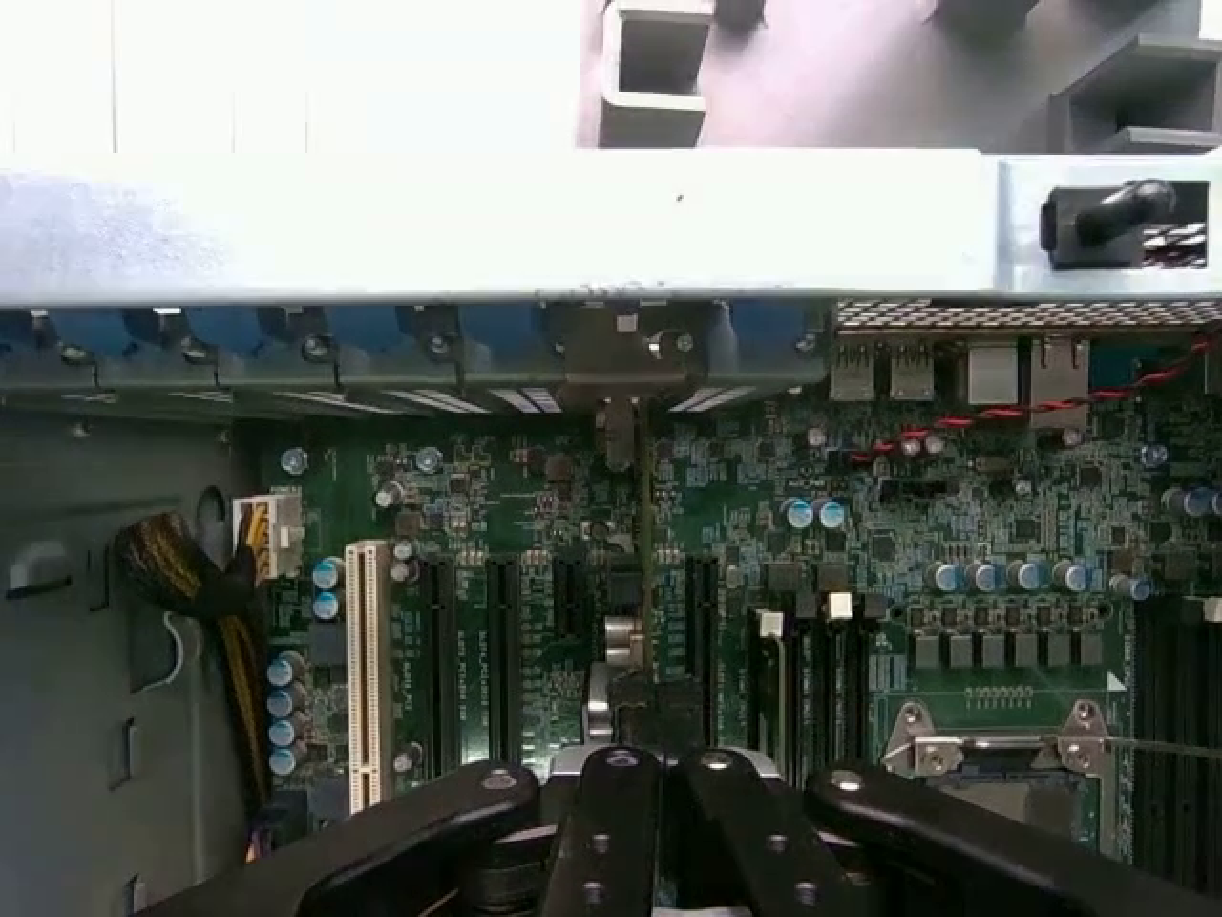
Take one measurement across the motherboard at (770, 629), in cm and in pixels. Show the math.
True span ≈ 27.5 cm
Edges: (269, 641), (1137, 621)
Apparent span = √((1137 − 269)² + (641 − 621)²) = 868 px
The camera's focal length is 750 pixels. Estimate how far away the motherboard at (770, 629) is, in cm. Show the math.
Distance = focal length × true span ÷ apparent span = 750 × 27.5 ÷ 868 = 23.8 cm
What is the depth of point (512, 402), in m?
0.178
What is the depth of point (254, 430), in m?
0.231
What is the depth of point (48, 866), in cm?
15.2
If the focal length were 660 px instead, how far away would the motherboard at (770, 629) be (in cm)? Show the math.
Distance = focal length × true span ÷ apparent span = 660 × 27.5 ÷ 868 = 20.9 cm
